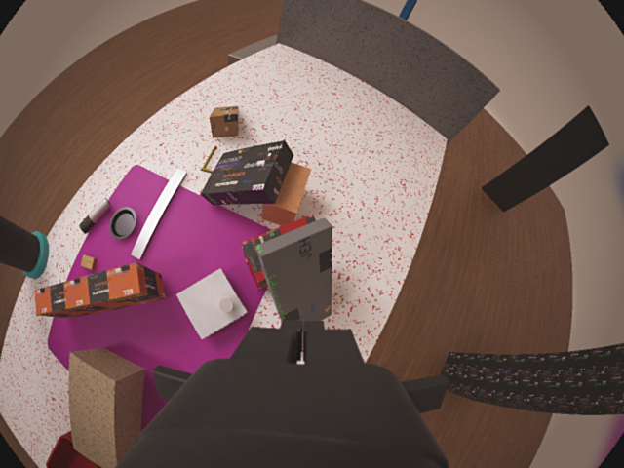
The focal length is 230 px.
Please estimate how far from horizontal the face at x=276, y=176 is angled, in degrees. 55
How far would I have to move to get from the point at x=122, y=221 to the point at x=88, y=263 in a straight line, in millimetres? 92
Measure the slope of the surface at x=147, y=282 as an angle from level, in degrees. 90
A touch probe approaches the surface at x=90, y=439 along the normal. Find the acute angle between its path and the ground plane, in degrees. 90
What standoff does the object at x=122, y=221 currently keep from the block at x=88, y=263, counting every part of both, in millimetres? 49
